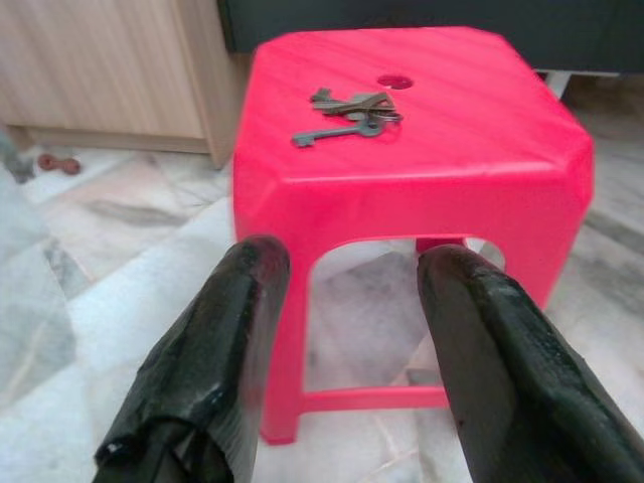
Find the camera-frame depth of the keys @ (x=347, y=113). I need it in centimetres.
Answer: Its depth is about 29.5 centimetres.
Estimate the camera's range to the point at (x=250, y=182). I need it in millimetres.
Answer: Roughly 267 millimetres from the viewpoint.
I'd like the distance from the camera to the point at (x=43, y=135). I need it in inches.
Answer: Maybe 40.1 inches.
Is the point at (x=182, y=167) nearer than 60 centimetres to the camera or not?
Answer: No.
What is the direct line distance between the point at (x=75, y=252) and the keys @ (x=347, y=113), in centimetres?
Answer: Roughly 73.8 centimetres.
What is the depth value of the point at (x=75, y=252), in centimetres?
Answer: That's 81.5 centimetres.
